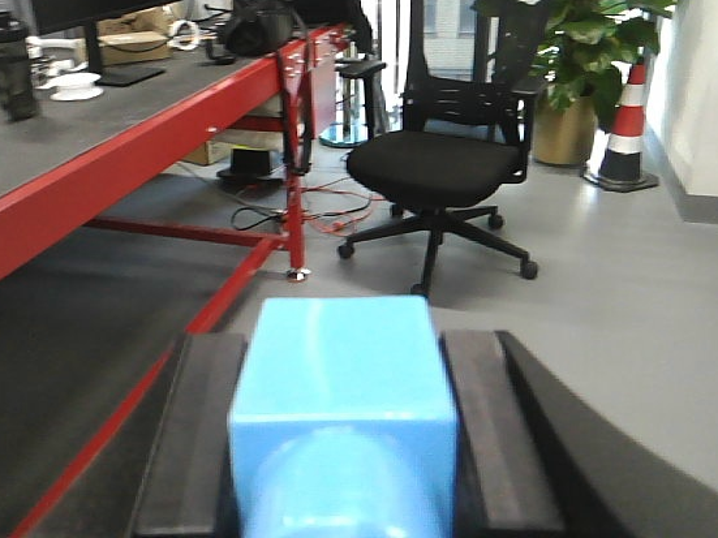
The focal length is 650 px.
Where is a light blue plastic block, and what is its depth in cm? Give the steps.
Position in the image: (344, 421)
Opposite edges: (229, 416), (456, 416)
Span in the image = 456 - 229 = 227 px
True span ≈ 3.0 cm
Depth = focal length × true span / span in the image = 650 × 3.0 / 227 = 8.6 cm
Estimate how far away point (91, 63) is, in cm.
155.5
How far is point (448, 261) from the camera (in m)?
2.217
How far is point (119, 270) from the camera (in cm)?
224.8
